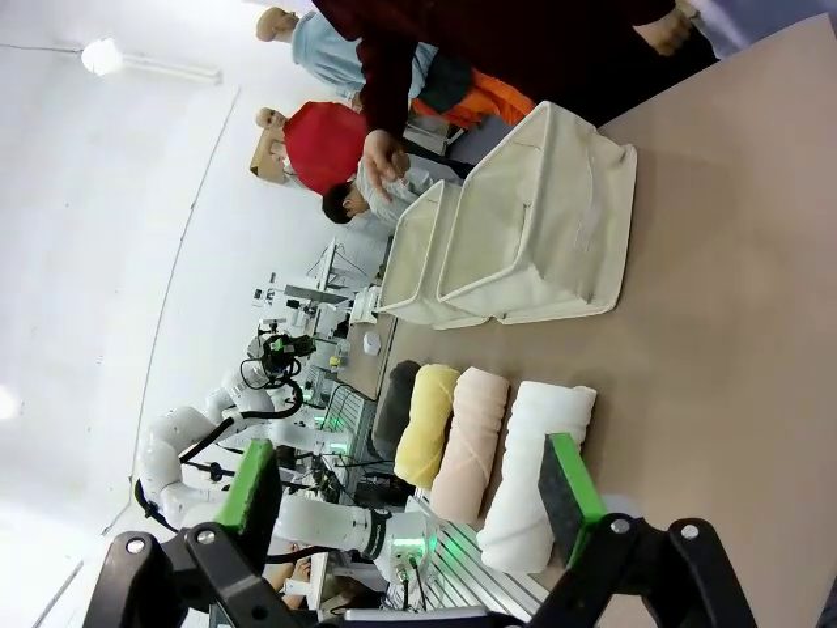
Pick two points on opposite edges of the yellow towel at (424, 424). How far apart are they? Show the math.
Real span ~ 21.3 cm
Edges: (412, 484), (438, 365)
Apparent span = sqrt((438 - 412)**2 + (484 - 365)**2) = 122 px
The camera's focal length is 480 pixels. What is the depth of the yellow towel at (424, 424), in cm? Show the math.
Depth = focal length * real span / apparent span = 480 * 21.3 / 122 = 83.8 cm
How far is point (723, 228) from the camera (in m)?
0.373
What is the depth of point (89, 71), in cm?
391.6
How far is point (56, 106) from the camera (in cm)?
403.8
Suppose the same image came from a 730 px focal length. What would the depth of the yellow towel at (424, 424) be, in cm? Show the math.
Depth = focal length * real span / apparent span = 730 * 21.3 / 122 = 127.5 cm
